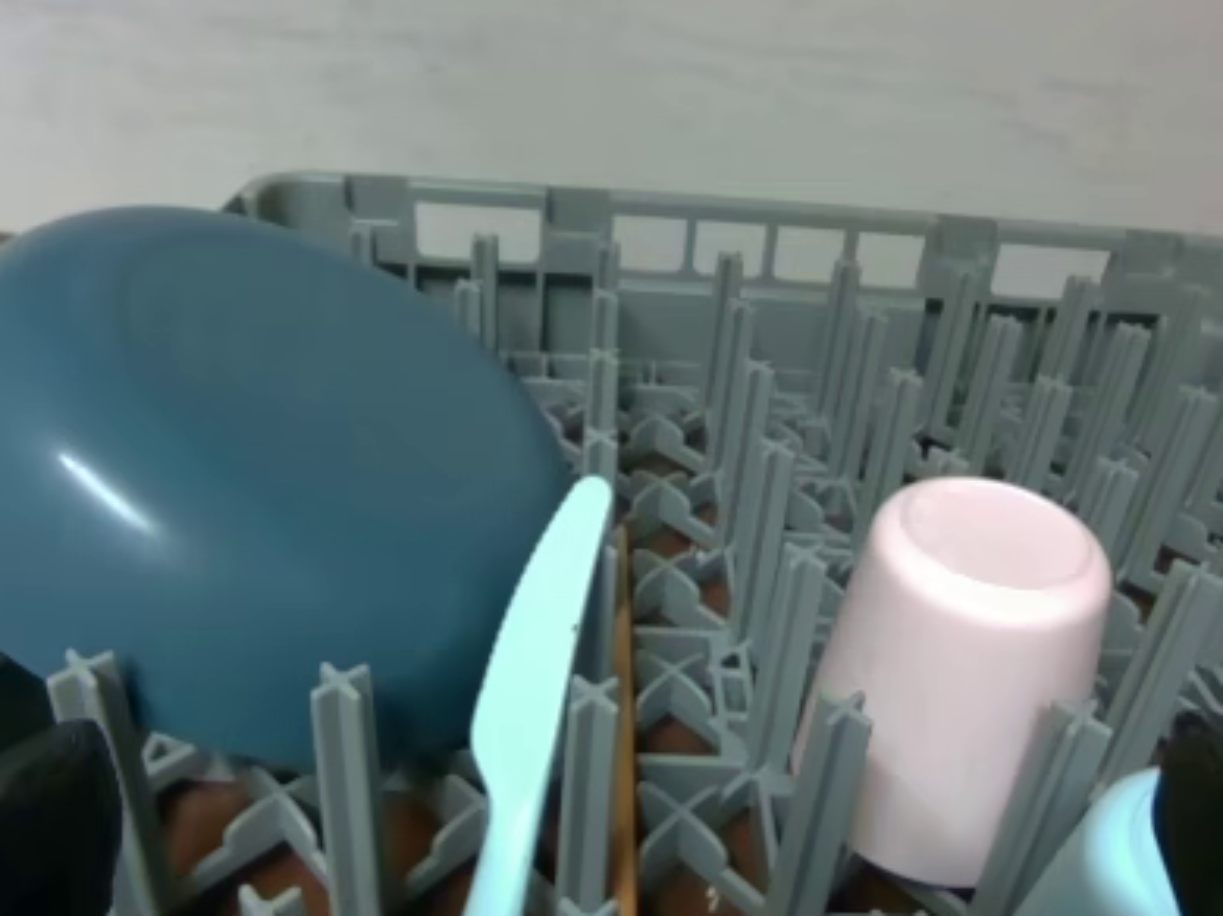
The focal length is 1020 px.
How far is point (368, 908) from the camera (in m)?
0.242
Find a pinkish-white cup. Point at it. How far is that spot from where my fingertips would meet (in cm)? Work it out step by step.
Where the fingertips would meet: at (637, 804), depth ≈ 9.5 cm
Pinkish-white cup: at (967, 641), depth ≈ 23.0 cm
Forward = object depth − fingertip depth = 23.0 − 9.5 = 13.5 cm
Right of the fingertips ≈ 7.4 cm
Down from the fingertips ≈ 1.3 cm
Total distance = √(forward² + right² + down²) = √(13.5² + 7.4² + 1.3²) = 15.4 cm
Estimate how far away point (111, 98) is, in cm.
58.9
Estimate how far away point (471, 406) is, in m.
0.311
